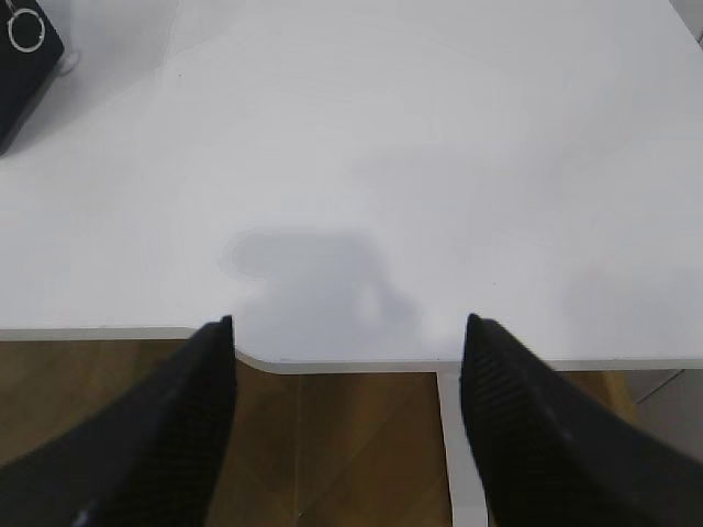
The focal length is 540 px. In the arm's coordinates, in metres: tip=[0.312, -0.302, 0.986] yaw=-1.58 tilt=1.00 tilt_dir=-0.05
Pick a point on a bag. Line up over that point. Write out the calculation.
Bag: pixel (30, 43)
Spot straight below the gripper: (320, 494)
Offset right in the picture ≈ -0.224 m
Offset up in the picture ≈ 0.312 m
Picture right, in the arm's axes = (cos(yaw), sin(yaw)) = (cos(-1.58), sin(-1.58)) = (-0.009, -1.000)
Picture up, in the arm's axes = (-sin(yaw), cos(yaw)) = (1.000, -0.009)
Move = offset right × picture right + offset up × picture up = -0.224 × (-0.009, -1.000) + 0.312 × (1.000, -0.009) = (0.314, 0.221) m
New position = tip + move = (0.312, -0.302) + (0.314, 0.221) = (0.626, -0.081) m
Length of the move = √(0.314² + 0.221²) = 0.384 m
Lined up before moving (within 0.02 m)? 0.384 ≥ 0.02, so no
